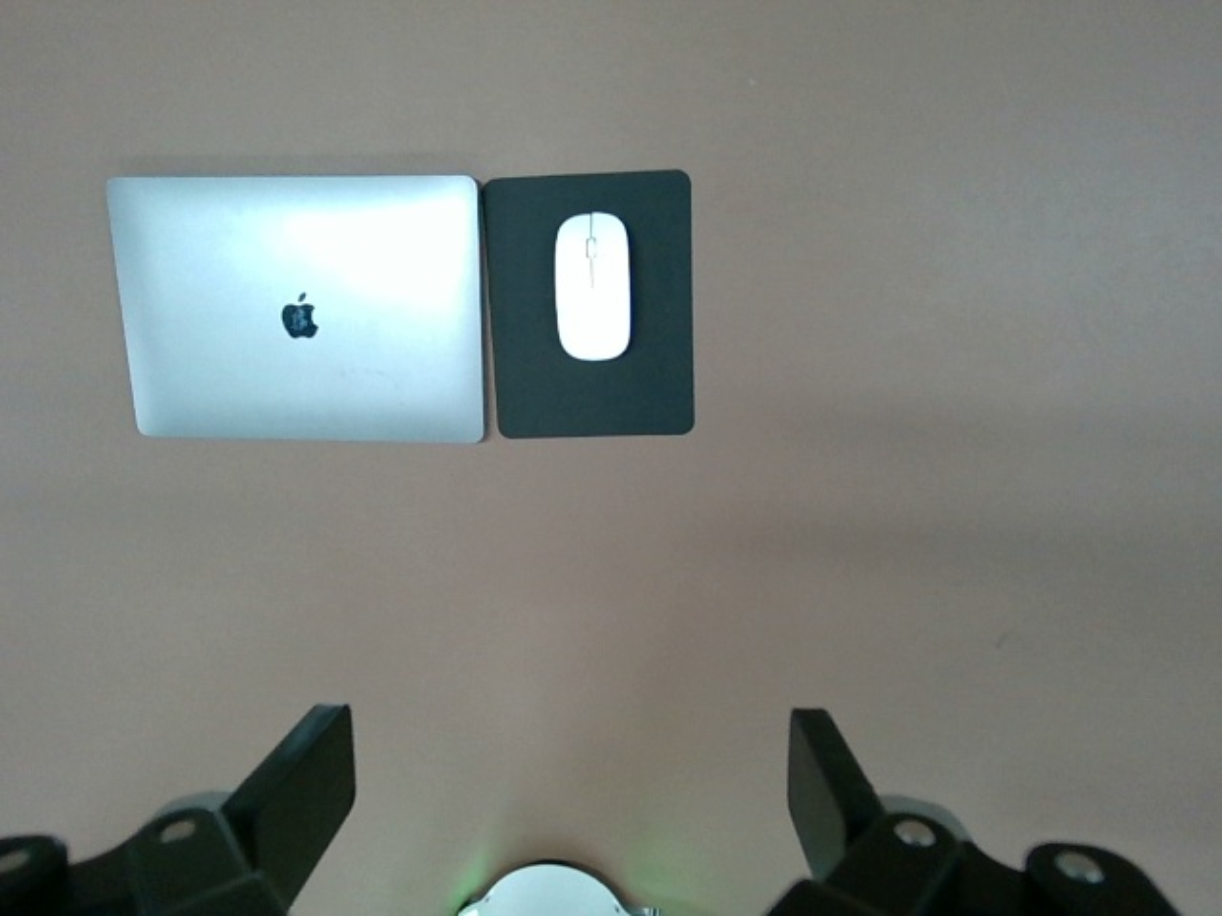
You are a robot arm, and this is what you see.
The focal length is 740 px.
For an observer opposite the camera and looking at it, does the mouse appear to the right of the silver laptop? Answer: no
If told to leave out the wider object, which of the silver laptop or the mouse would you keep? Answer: the mouse
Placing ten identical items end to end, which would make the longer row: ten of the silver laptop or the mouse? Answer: the silver laptop
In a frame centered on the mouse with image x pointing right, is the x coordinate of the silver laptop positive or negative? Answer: negative
